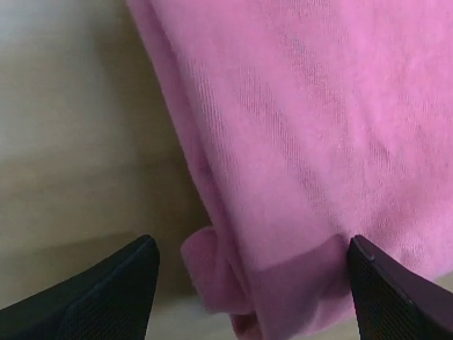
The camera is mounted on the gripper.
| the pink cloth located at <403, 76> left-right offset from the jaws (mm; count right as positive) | +56 |
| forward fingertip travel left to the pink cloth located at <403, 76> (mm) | 57 |
